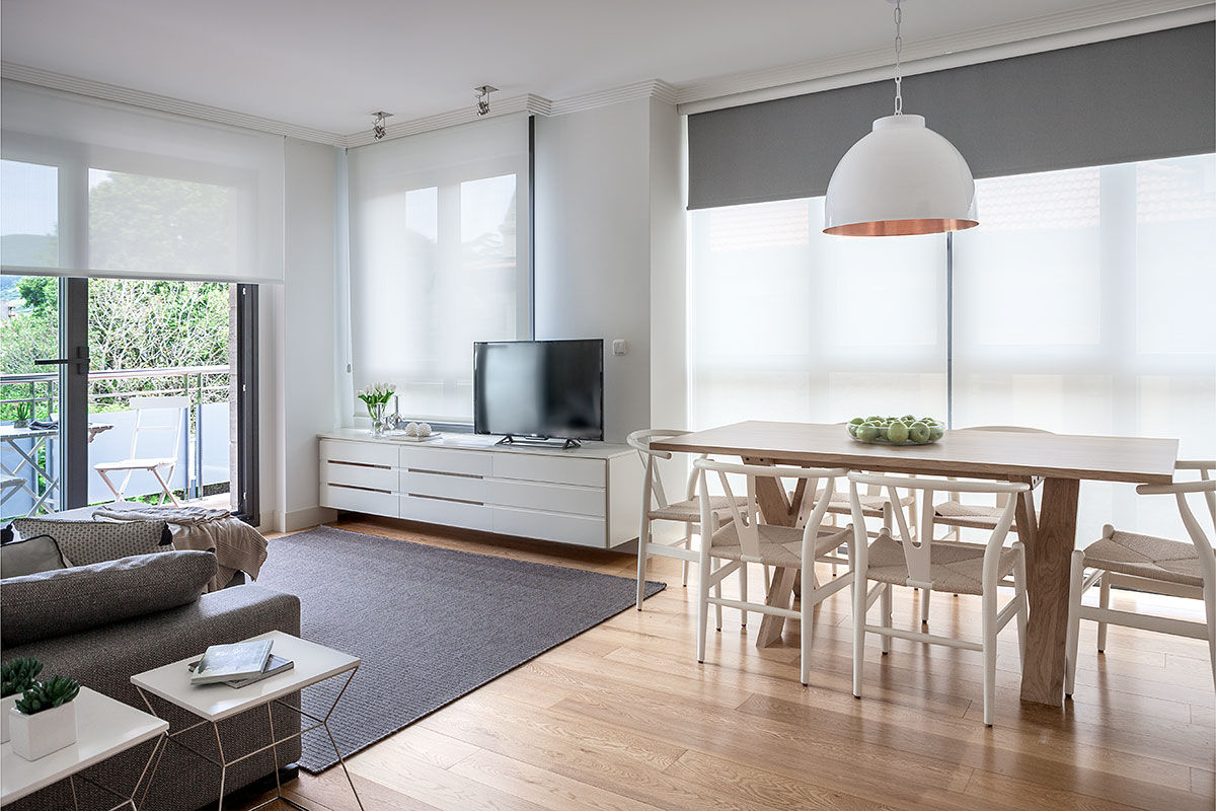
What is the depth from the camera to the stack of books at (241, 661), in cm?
189.7
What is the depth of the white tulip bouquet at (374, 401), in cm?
581.6
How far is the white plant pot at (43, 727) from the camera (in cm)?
150.6
